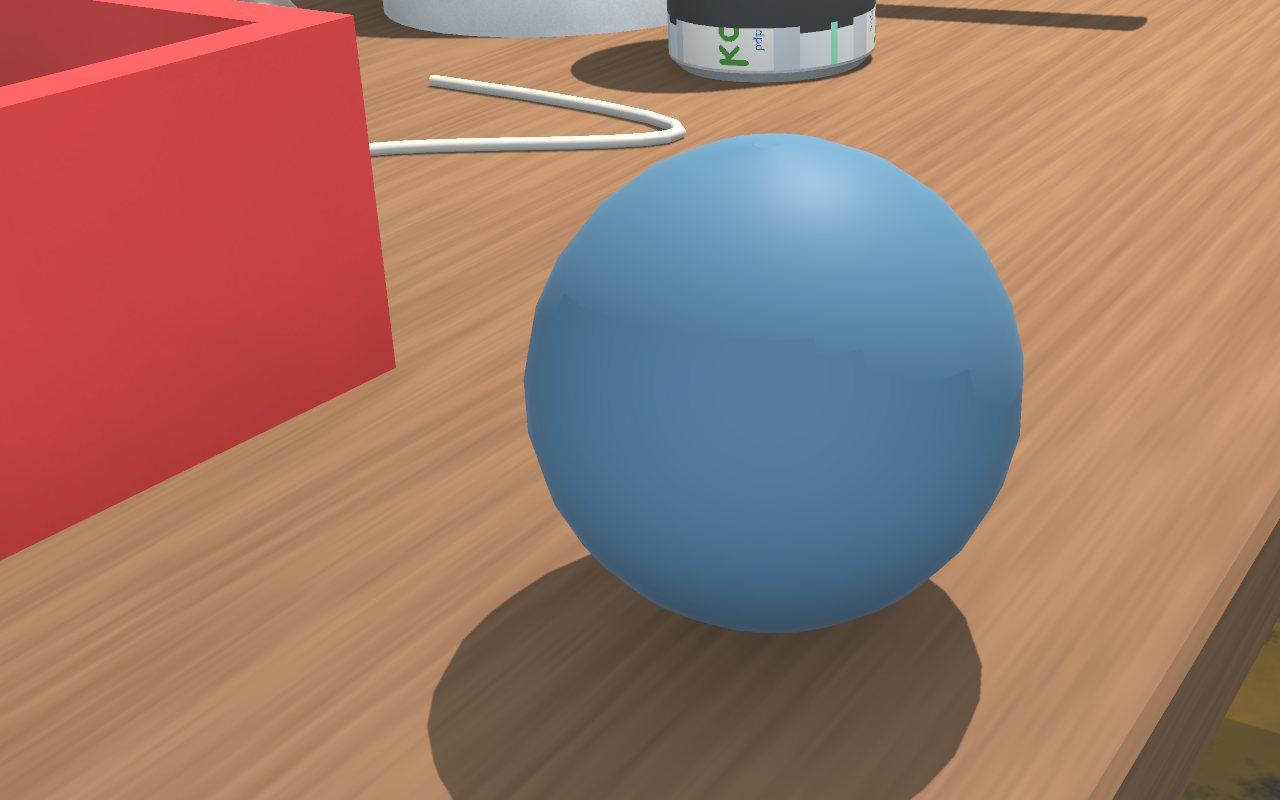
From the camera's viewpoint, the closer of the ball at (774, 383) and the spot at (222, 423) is the ball at (774, 383).
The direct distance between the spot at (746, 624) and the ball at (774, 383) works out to 4.1 centimetres.
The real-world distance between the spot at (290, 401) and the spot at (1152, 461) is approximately 16.6 centimetres.
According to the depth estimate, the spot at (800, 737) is 22.3 centimetres from the camera.
